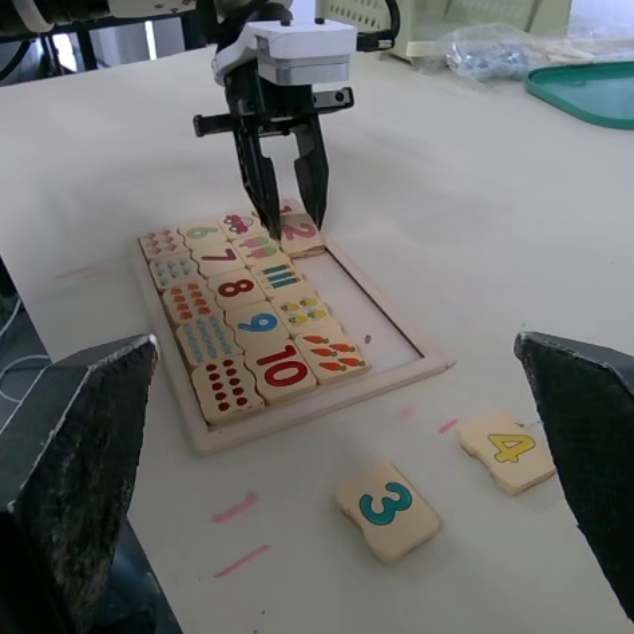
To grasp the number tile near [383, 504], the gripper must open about 3 centimetres.
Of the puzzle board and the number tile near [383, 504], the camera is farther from the puzzle board.
